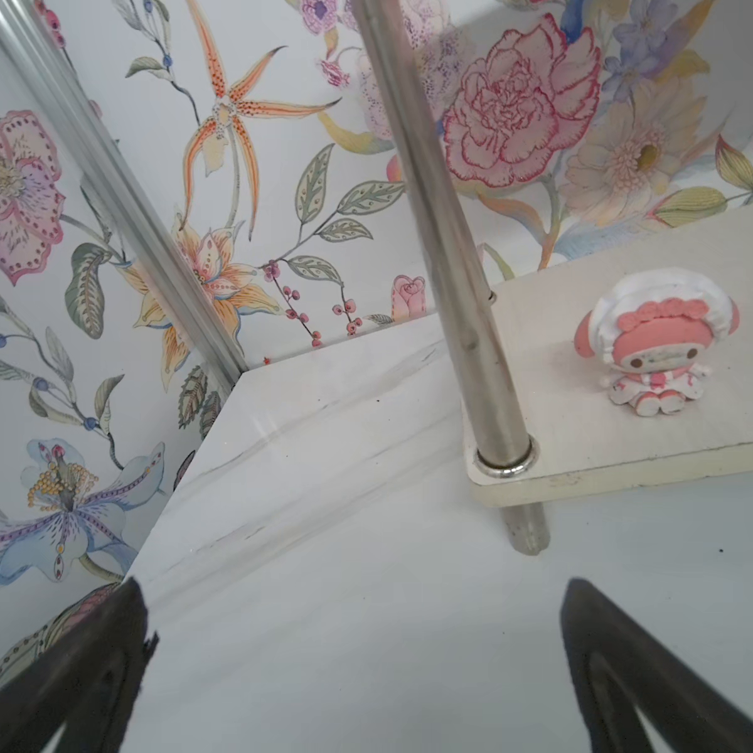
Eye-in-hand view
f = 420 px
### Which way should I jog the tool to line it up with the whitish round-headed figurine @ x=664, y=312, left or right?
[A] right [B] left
[A]

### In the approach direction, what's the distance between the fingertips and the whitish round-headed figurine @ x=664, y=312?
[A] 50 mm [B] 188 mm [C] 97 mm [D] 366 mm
[C]

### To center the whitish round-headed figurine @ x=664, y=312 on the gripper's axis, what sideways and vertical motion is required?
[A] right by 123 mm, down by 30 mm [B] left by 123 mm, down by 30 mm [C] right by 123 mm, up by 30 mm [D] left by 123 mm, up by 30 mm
[C]

